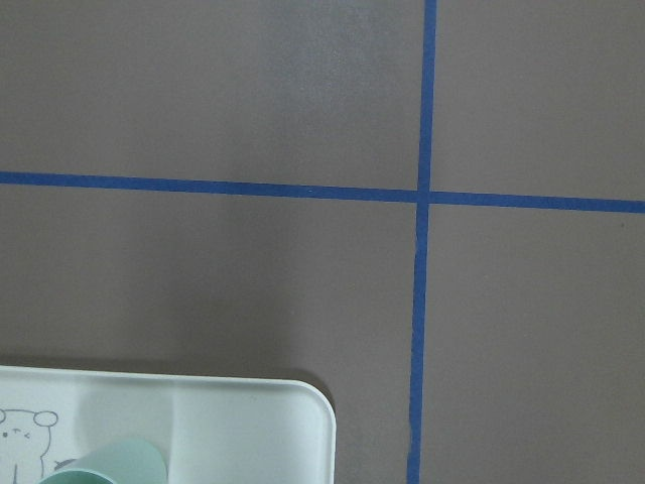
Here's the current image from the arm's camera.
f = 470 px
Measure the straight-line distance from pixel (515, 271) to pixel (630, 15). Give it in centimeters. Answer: Roughly 23.5 cm.
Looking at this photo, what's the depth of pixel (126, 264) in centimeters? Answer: It's about 37.3 cm away.
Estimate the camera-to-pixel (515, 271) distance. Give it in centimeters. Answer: Approximately 37.3 cm.
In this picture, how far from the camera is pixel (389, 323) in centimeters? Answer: Roughly 37.1 cm.
